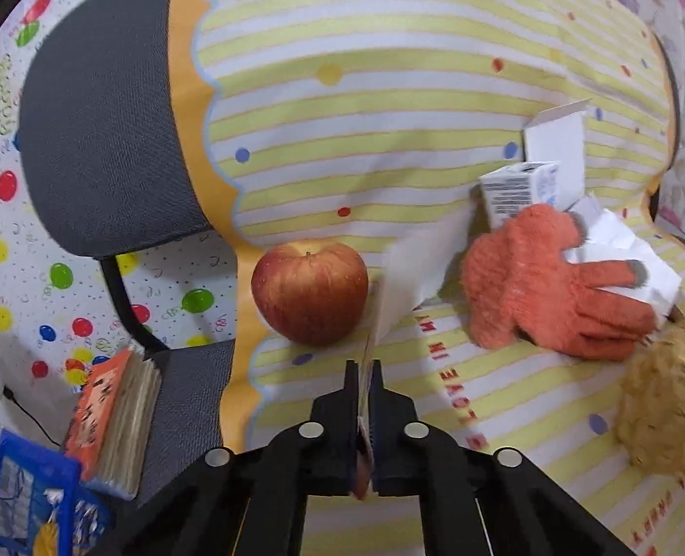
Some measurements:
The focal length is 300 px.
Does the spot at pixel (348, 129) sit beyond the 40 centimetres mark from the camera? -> No.
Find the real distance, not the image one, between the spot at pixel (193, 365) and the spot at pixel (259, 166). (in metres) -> Straight line: 0.155 metres.
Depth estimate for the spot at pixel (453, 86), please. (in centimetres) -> Roughly 15.5 centimetres.
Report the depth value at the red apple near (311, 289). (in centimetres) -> 17.7 centimetres, roughly.
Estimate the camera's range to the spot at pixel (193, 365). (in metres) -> 0.208 metres.
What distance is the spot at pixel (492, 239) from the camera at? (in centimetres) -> The camera is 16.7 centimetres from the spot at pixel (492, 239).
